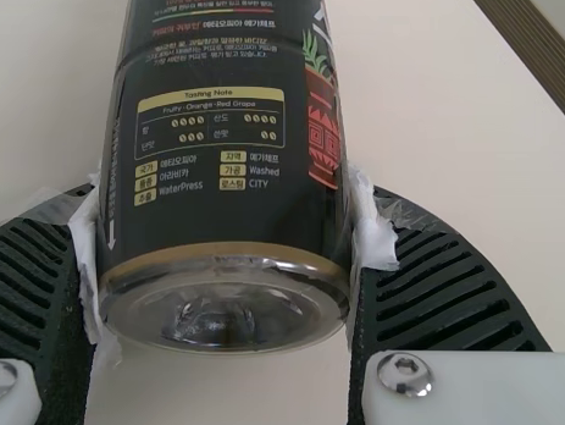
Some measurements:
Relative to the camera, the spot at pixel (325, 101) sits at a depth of 4.5 in.
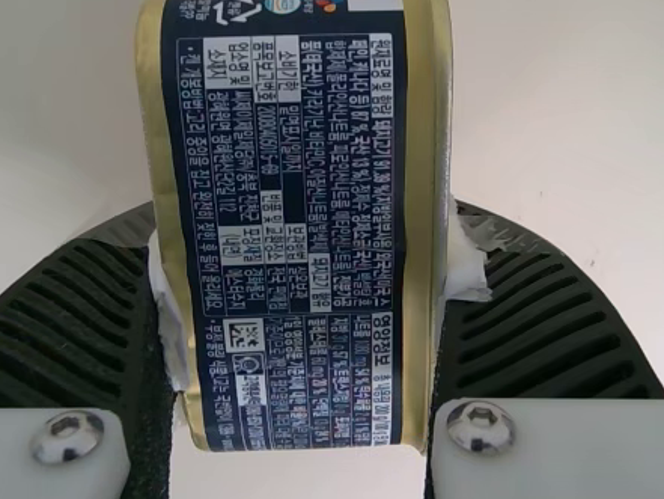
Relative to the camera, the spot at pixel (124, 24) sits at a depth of 6.5 in.
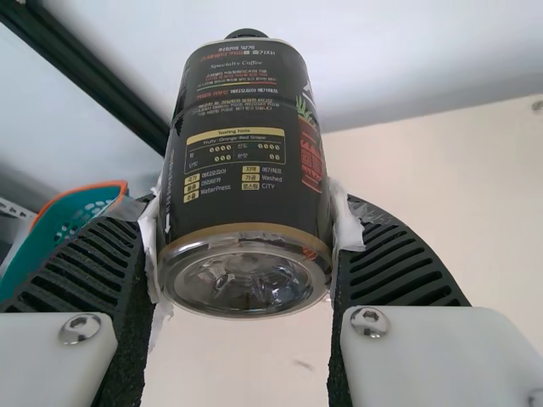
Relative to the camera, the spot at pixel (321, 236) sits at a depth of 3.8 in.
